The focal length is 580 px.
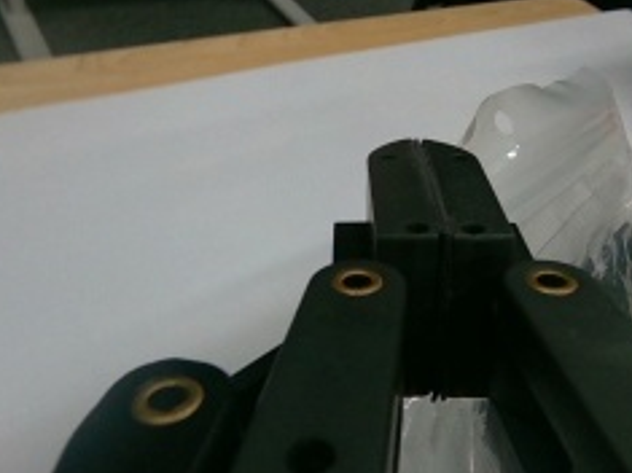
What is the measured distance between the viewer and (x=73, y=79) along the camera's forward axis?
392mm

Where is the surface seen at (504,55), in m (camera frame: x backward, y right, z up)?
(-0.497, 0.167, 0.161)

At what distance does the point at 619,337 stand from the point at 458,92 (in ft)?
1.312

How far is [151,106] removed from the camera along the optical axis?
1.174ft

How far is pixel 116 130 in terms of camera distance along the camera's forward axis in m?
0.338

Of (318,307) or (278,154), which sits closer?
(318,307)

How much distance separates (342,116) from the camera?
0.386 metres

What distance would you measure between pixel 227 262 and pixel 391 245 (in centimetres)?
20.4

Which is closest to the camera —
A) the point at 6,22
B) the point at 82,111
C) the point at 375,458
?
the point at 375,458

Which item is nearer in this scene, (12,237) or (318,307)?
(318,307)

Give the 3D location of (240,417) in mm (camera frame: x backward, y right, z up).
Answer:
(-66, -8, -20)

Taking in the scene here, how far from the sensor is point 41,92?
37.5cm

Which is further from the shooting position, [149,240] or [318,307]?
[149,240]

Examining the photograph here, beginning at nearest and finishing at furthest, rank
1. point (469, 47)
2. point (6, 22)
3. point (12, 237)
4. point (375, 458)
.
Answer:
point (375, 458)
point (12, 237)
point (469, 47)
point (6, 22)

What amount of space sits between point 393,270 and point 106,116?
30.3cm

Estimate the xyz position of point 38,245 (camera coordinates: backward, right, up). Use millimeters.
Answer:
(-273, -122, -4)

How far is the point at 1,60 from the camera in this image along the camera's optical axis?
1.458 m

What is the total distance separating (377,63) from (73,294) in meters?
0.286

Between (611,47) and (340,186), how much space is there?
39.9 cm

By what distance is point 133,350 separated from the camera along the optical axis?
9.61 inches

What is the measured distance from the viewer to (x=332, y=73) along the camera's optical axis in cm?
42.1

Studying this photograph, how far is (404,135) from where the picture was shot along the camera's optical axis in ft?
1.264

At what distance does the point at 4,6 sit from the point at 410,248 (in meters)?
1.771
